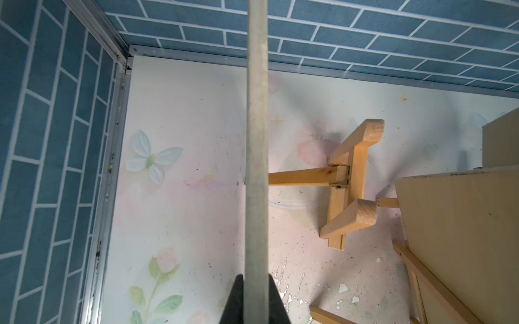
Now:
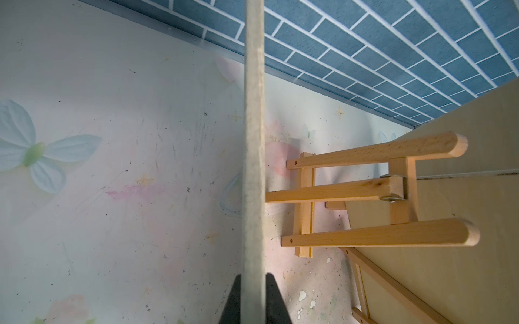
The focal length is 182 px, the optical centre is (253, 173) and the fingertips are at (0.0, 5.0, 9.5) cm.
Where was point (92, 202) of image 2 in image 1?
[178, 190]
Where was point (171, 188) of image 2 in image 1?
[225, 181]
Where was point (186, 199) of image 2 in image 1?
[236, 190]
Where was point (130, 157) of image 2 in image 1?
[199, 160]
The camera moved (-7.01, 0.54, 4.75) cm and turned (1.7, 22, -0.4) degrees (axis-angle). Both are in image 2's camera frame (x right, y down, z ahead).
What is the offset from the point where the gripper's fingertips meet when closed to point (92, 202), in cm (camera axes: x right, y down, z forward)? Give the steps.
Same point in image 1: (178, 190)
Lens distortion: small
Without the rotation = (178, 190) rotated by (-1.7, -22, 0.4) degrees = (74, 200)
Disparity in x = 74 - 92 = -18 px
Pixels from centre = 74 - 253 = -179 px
Depth = (focal length * move right - pixels from centre * move ahead) / disparity = (182 * (-7.01) - (-179) * 4.75) / (-18) = (-1275.82 - (-850.25)) / (-18) = -425.57 / (-18) = 23.6 cm
Right of the camera: about -20.9 cm
Down from the camera: about 3.5 cm
From the fingertips = (right, down, depth) - fingertips = (-20.9, 3.5, 23.6) - (0.0, 5.0, 9.5) = (-20.9, -1.5, 14.1) cm
Between the fingers? no
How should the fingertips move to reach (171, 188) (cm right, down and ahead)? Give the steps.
Same point in image 1: (225, 181)
Lens distortion: small
Without the rotation = (225, 181) rotated by (-1.7, -22, 0.4) degrees = (145, 188)
Disparity in x = 145 - 171 = -26 px
Pixels from centre = 145 - 253 = -108 px
Depth = (focal length * move right - pixels from centre * move ahead) / disparity = (182 * (-7.01) - (-108) * 4.75) / (-26) = (-1275.82 - (-513)) / (-26) = -762.82 / (-26) = 29.3 cm
Right of the camera: about -13.2 cm
Down from the camera: about 2.2 cm
From the fingertips = (right, down, depth) - fingertips = (-13.2, 2.2, 29.3) - (0.0, 5.0, 9.5) = (-13.2, -2.8, 19.8) cm
Between the fingers? no
